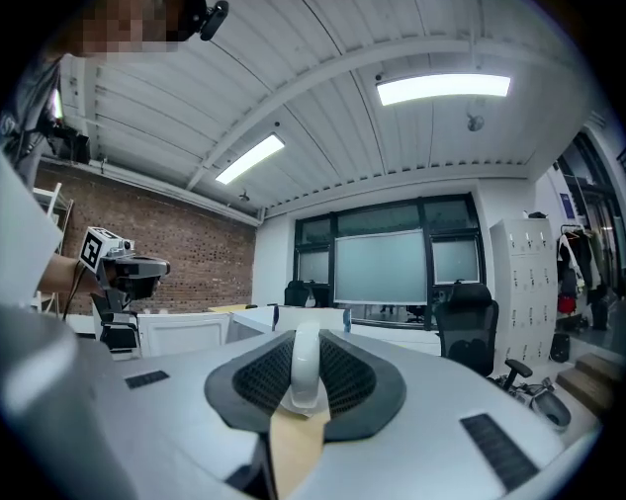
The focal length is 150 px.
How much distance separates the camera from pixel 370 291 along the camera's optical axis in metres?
2.601

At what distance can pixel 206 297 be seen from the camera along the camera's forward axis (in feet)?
8.510

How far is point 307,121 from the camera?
145.1 centimetres

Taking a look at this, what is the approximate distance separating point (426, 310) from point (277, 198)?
360.6cm

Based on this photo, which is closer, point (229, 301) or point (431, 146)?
point (431, 146)

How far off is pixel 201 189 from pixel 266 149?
2.164m

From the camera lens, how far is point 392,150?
178.6 centimetres

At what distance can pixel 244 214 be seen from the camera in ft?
10.383

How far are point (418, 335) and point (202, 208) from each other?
4.588m

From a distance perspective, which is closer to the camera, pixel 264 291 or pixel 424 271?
pixel 424 271

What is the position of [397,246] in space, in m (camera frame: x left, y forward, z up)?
(-1.513, 2.511, 0.069)

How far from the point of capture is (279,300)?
312.7 cm

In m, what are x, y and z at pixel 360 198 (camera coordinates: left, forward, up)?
(-0.865, 2.607, 0.949)

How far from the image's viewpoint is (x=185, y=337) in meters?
0.405

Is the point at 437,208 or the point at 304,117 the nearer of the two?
the point at 304,117

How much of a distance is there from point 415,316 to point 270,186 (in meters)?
3.571

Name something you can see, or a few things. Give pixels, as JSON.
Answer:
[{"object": "white handle", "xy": [305, 368]}]

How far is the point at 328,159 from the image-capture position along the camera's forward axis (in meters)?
2.078
